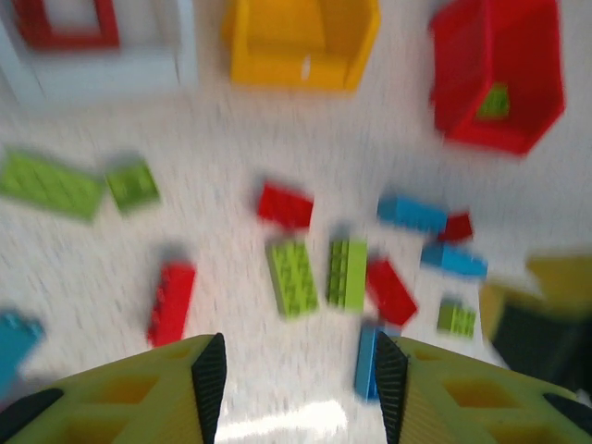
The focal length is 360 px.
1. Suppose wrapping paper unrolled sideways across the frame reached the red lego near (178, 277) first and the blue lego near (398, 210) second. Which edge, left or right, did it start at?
left
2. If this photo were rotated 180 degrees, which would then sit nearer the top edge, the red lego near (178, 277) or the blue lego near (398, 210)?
the red lego
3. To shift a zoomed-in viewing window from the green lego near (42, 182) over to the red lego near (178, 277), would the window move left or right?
right
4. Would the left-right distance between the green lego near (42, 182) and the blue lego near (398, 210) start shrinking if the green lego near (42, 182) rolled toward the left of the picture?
no
